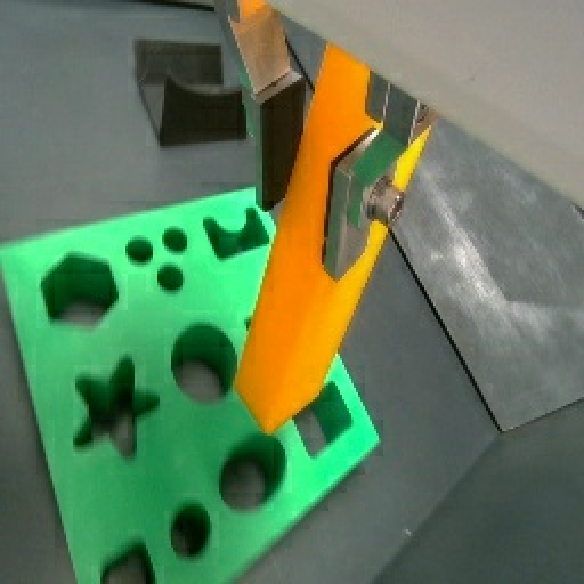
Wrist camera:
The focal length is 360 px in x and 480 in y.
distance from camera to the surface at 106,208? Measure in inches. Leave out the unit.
14.4
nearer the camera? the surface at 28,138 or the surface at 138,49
surface at 28,138
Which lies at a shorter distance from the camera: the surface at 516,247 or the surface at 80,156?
surface at 80,156
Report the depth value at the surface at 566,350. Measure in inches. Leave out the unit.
17.1
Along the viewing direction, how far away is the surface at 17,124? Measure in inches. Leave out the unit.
14.4
